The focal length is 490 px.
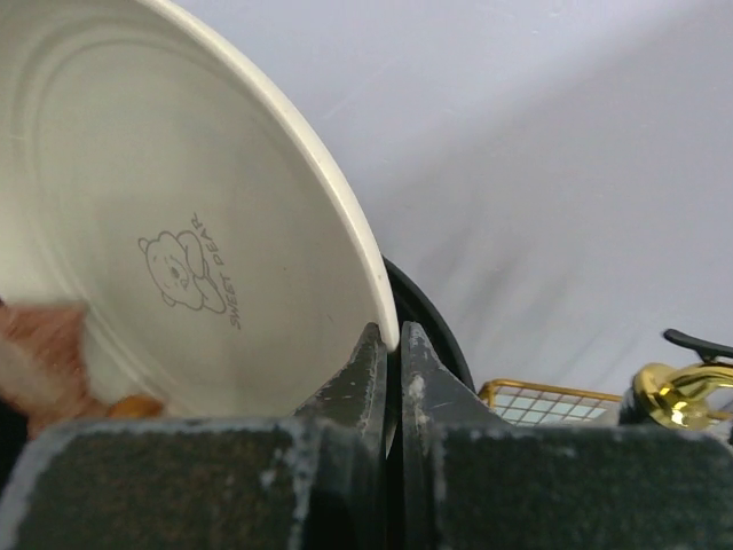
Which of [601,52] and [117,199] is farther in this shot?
[601,52]

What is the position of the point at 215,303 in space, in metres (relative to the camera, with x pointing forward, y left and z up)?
(0.190, 0.057, -0.011)

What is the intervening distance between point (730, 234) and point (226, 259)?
45.9cm

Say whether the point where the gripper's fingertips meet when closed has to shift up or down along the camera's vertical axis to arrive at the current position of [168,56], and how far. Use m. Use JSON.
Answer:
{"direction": "up", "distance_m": 0.079}

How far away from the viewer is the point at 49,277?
224 millimetres

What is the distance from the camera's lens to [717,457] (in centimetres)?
3.2

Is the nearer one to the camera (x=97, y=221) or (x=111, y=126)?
(x=111, y=126)

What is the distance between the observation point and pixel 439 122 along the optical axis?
1.157ft

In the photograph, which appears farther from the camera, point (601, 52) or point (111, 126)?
point (601, 52)

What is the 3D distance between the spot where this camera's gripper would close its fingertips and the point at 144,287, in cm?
11.8

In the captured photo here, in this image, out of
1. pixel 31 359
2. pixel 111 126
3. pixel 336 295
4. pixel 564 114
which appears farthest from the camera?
pixel 564 114

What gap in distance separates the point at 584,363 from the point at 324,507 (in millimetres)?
588

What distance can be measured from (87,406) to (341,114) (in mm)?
236

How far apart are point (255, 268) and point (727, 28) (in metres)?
0.352

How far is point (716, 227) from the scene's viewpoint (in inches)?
16.62

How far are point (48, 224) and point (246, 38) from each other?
0.172 meters

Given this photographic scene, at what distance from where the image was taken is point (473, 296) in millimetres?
475

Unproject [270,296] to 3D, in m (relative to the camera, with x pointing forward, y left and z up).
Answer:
(0.172, 0.033, -0.007)

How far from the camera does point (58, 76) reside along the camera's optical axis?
0.540 feet

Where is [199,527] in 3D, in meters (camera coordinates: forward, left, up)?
(0.031, 0.010, -0.016)

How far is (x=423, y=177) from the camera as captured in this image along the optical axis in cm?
38.4

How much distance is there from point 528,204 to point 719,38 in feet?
0.554

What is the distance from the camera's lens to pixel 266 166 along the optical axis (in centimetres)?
14.3

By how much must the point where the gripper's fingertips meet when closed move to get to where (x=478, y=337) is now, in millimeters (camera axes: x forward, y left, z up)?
(372, -111, -49)

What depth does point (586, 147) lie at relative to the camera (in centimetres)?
36.8

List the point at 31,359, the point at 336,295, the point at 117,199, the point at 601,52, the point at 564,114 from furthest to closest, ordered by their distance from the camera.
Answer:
the point at 564,114 > the point at 601,52 > the point at 31,359 > the point at 117,199 > the point at 336,295

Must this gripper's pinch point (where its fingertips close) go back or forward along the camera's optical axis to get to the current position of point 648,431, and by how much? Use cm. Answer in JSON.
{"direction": "back", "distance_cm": 11.6}
